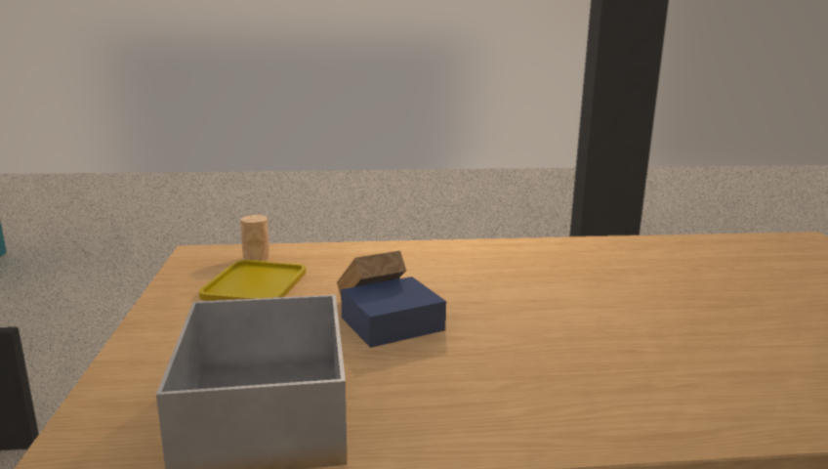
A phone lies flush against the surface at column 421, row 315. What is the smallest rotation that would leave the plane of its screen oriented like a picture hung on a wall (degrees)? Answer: Approximately 0°
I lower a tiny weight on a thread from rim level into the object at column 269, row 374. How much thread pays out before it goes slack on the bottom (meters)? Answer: Approximately 0.091 m
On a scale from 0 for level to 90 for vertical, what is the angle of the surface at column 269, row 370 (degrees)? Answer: Approximately 0°
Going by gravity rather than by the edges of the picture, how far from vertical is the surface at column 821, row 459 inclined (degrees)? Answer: Approximately 2°
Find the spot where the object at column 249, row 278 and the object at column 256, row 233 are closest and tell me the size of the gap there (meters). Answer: Approximately 0.009 m
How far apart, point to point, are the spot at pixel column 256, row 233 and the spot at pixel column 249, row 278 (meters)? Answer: Approximately 0.099 m
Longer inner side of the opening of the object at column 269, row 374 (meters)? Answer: Approximately 0.201 m
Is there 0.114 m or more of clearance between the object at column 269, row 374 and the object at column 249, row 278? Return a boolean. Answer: True
